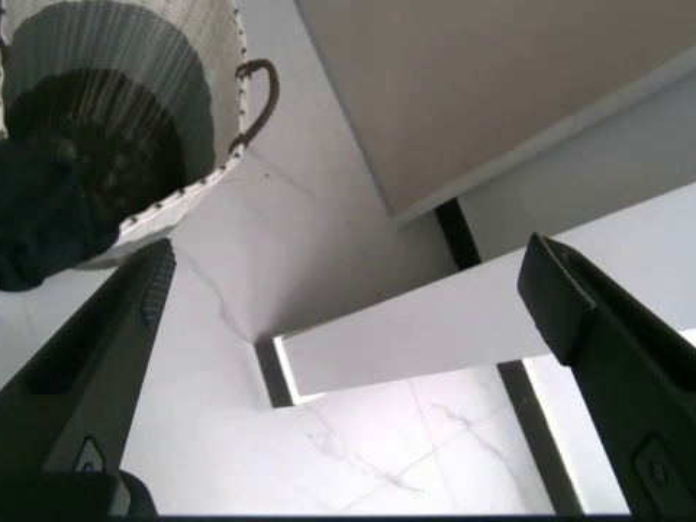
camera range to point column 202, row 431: 94.4 cm
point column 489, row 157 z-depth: 123.4 cm
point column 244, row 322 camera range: 106.6 cm
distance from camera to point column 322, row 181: 132.3 cm
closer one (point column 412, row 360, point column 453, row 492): point column 412, row 360
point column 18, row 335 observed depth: 78.8 cm
